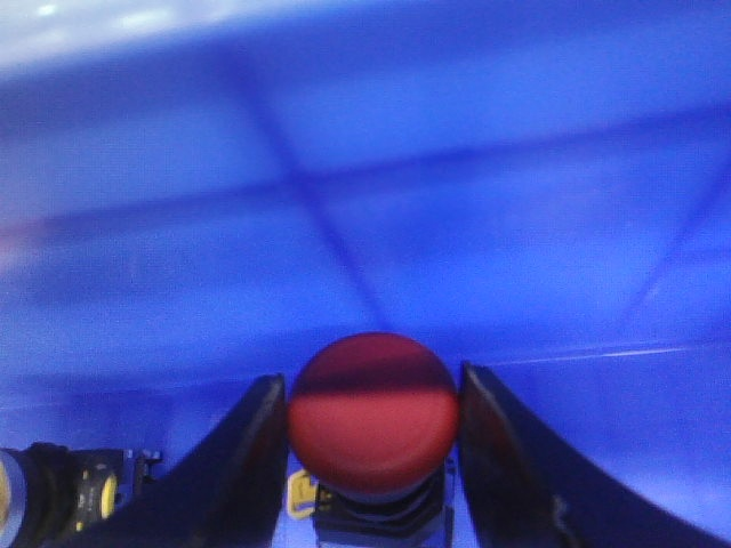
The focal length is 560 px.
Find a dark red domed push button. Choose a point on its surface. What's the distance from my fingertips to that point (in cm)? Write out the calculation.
Where the fingertips would meet: pixel (373, 413), depth: about 11.7 cm
Dark red domed push button: pixel (374, 404), depth: about 9.9 cm
Forward = object depth - fingertip depth = 9.9 - 11.7 = -1.8 cm
Right of the fingertips: about 0.0 cm
Down from the fingertips: about -0.7 cm
Straight-line distance = sqrt(forward^2 + right^2 + down^2) = sqrt((-1.8)^2 + 0.0^2 + (-0.7)^2) = 1.9 cm
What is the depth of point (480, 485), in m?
0.099
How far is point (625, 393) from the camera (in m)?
0.169
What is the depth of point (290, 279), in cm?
9.2
